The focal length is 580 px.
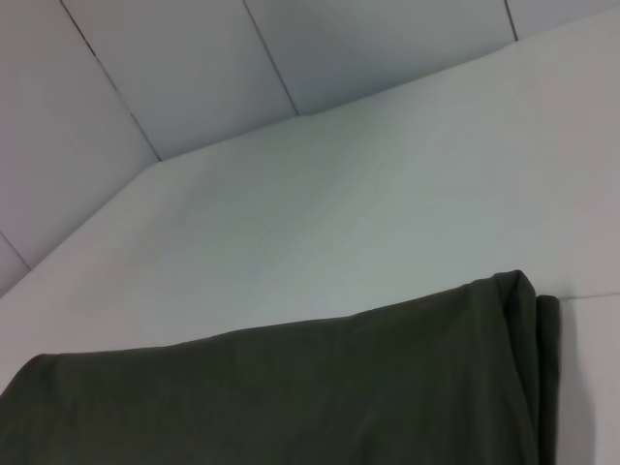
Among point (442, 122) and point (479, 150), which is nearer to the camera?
point (479, 150)

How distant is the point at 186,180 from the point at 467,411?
0.818 metres

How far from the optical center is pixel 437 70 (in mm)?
930

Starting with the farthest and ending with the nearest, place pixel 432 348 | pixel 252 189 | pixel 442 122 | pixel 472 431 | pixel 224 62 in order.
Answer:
pixel 224 62
pixel 252 189
pixel 442 122
pixel 432 348
pixel 472 431

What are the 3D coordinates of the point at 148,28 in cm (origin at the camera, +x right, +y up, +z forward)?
(-30.3, 37.3, 107.3)

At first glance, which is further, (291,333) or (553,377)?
(291,333)

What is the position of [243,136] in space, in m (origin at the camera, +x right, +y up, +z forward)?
(-0.140, 0.190, 1.134)

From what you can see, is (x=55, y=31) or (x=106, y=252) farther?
(x=55, y=31)

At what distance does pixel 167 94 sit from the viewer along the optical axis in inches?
45.30

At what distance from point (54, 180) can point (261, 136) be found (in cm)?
38.6

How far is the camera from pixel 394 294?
473 mm

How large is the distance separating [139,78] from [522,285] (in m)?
0.970

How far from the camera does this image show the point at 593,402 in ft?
1.021

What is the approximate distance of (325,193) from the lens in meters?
0.716

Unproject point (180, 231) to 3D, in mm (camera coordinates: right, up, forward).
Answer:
(-192, 5, 836)

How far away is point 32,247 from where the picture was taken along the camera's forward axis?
3.399 ft

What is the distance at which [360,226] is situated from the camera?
60.1 centimetres

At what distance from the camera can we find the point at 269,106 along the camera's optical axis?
108.2 centimetres

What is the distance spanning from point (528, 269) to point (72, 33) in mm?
1015

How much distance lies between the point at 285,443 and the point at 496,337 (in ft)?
0.498

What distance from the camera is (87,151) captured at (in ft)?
3.760

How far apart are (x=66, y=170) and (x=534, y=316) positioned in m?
0.972

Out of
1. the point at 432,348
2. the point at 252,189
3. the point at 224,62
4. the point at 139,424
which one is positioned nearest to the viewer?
the point at 432,348
